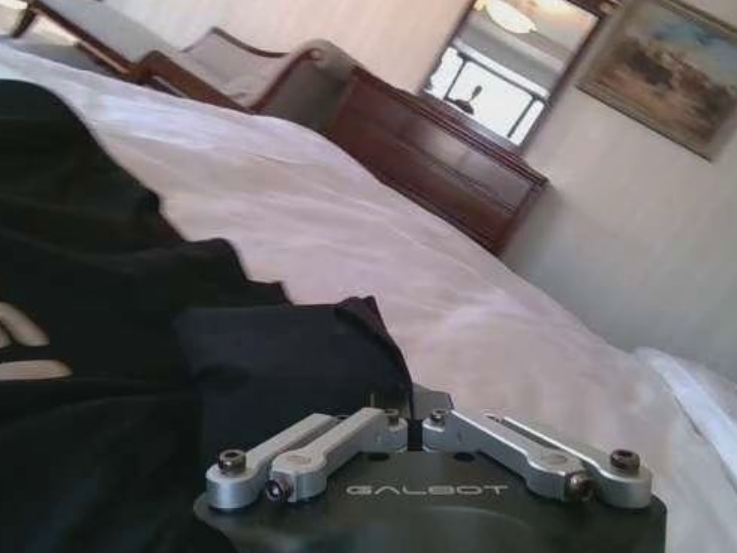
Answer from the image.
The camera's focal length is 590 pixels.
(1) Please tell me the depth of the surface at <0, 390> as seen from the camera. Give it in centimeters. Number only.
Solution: 22.8
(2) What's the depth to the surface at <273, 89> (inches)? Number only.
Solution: 113.2
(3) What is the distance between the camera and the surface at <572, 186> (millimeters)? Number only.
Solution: 3157
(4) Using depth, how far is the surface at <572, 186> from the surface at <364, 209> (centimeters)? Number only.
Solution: 246.7
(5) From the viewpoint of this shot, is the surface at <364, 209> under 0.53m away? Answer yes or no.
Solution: No
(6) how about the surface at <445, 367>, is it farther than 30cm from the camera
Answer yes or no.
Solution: Yes
